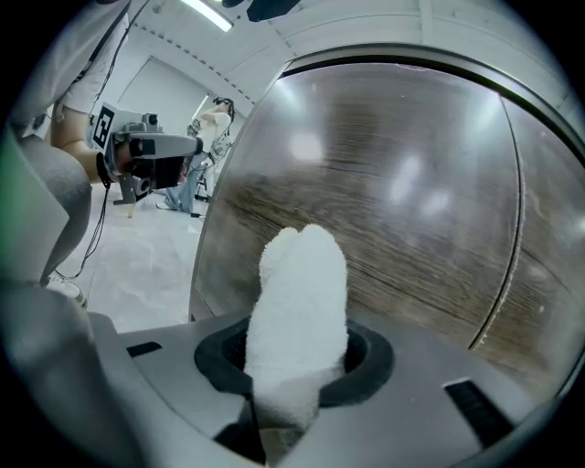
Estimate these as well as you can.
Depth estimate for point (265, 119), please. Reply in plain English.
Along the camera's viewing axis, point (265, 119) is 19.5 centimetres out.
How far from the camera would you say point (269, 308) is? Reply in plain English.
The depth of point (269, 308) is 7.7 centimetres.
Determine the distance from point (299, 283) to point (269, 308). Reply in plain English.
A straight line from point (299, 283) to point (269, 308) would be 2.5 centimetres long.
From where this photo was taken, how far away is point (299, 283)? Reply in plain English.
Along the camera's viewing axis, point (299, 283) is 7.6 centimetres out.
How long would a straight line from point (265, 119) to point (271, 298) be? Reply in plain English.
A string stretched from point (265, 119) to point (271, 298) would measure 26.4 centimetres.
